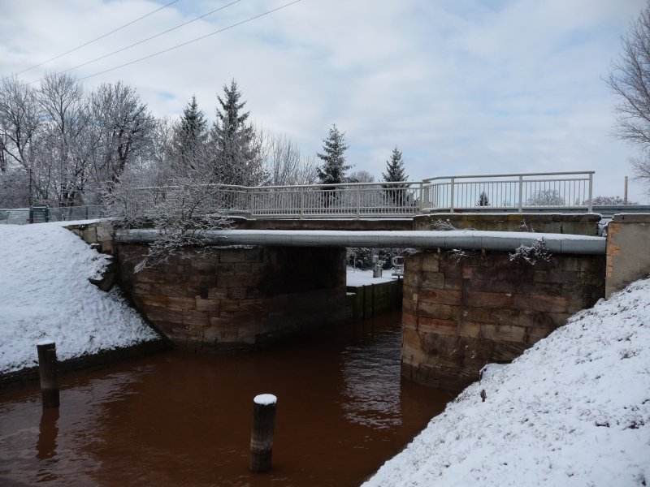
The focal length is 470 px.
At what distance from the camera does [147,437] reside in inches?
346

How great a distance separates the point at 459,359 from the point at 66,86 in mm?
32590

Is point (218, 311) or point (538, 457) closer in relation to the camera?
point (538, 457)

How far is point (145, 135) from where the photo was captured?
32500 millimetres

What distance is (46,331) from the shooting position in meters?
12.6

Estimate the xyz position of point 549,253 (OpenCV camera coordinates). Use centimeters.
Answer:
(452, 20, 947)

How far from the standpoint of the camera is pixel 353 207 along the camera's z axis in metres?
13.3

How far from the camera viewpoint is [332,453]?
8.15 metres

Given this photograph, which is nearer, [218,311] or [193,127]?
[218,311]

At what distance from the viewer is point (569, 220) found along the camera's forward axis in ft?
31.6

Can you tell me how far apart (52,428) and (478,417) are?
315 inches

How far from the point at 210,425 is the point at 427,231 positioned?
6168 millimetres

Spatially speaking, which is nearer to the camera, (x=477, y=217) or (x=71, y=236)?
(x=477, y=217)

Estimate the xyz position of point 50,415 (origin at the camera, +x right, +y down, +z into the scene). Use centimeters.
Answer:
(-566, 357, 973)

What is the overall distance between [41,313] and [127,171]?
34.2 ft

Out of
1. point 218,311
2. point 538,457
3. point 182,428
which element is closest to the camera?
point 538,457

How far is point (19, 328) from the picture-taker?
1223 cm

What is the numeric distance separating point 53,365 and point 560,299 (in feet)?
35.0

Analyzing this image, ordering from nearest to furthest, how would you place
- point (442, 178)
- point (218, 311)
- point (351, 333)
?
point (442, 178) → point (218, 311) → point (351, 333)

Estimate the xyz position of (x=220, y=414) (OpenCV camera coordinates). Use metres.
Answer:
(-2.21, 3.63, 9.98)

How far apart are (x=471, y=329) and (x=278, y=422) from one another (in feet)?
15.0

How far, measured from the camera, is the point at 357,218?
42.5 ft

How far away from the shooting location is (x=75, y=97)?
32.3 metres
